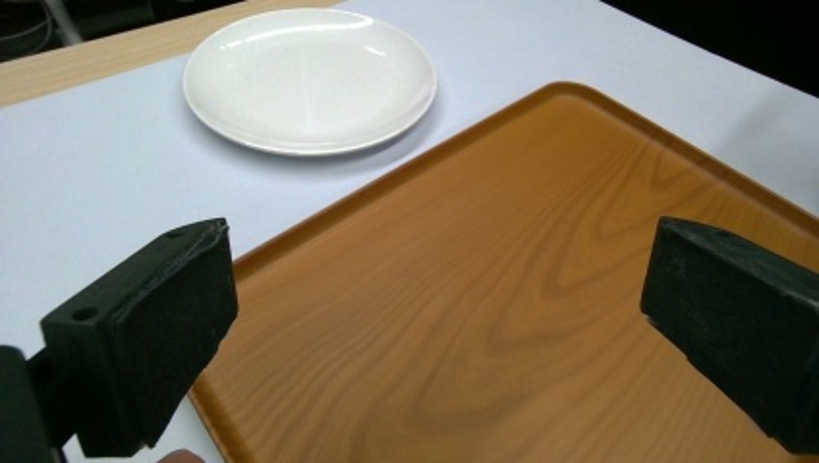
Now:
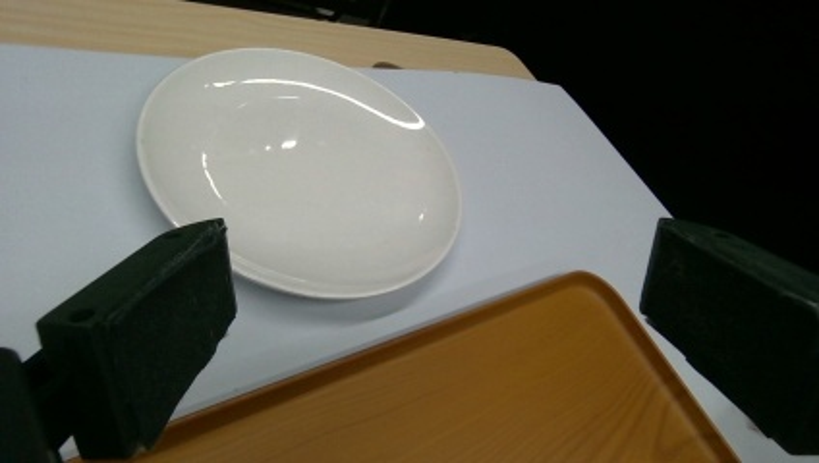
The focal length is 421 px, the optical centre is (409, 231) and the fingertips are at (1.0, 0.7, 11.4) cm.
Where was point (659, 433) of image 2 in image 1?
[655, 172]
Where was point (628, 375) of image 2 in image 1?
[618, 143]
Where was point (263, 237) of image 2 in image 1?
[294, 133]
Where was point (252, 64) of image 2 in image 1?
[249, 26]
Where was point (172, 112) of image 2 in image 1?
[204, 72]
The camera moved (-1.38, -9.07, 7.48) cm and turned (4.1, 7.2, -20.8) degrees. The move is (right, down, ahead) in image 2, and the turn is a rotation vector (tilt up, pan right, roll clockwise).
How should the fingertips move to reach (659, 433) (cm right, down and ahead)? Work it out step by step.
Same point in image 1: (655, 172)
Lens distortion: small
Without the rotation = (655, 172) rotated by (-4.1, -7.2, 20.8) degrees = (589, 281)
Parallax in y = 281 - 433 = -152 px
Pixels from centre = 281 - 231 = 50 px
Depth = (focal length * move down - pixels from centre * move ahead) / parallax = (421 * (-9.07) - 50 * 7.48) / (-152) = (-3818.47 - 374) / (-152) = -4192.47 / (-152) = 27.6 cm
Right of the camera: about 16.6 cm
Down from the camera: about 13.4 cm
From the fingertips = (right, down, depth) - fingertips = (16.6, 13.4, 27.6) - (1.0, 0.7, 11.4) = (15.6, 12.7, 16.2) cm
Would the fingertips close on that exact spot? no
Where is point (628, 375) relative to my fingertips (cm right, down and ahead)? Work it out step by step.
Same point in image 1: (618, 143)
Lens distortion: small
Without the rotation = (618, 143) rotated by (-4.1, -7.2, 20.8) degrees = (567, 243)
Parallax in y = 243 - 375 = -132 px
Pixels from centre = 243 - 231 = 12 px
Depth = (focal length * move down - pixels from centre * move ahead) / parallax = (421 * (-9.07) - 12 * 7.48) / (-132) = (-3818.47 - 89.76) / (-132) = -3908.23 / (-132) = 29.6 cm
Right of the camera = (x - centre x) * depth / focal length = (628 - 409) * 29.6 / 421 = 15.4 cm
Down from the camera = (y - centre y) * depth / focal length = (375 - 231) * 29.6 / 421 = 10.1 cm
From the fingertips = (right, down, depth) - fingertips = (15.4, 10.1, 29.6) - (1.0, 0.7, 11.4) = (14.4, 9.4, 18.2) cm
Would the fingertips close on that exact spot? no
